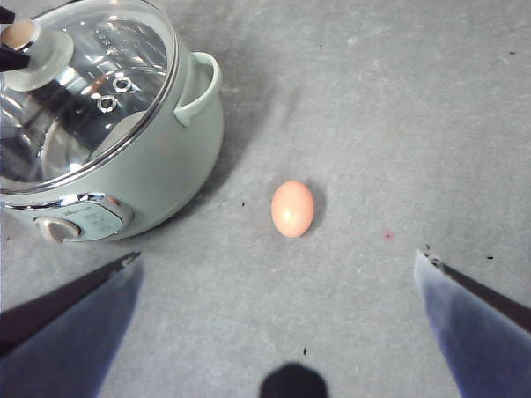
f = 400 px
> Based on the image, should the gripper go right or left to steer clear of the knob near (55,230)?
right
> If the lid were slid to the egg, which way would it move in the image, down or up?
down
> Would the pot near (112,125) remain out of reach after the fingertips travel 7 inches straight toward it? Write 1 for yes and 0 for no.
1
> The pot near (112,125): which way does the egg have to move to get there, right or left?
left
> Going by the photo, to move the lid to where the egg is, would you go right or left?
right
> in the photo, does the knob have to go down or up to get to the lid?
up
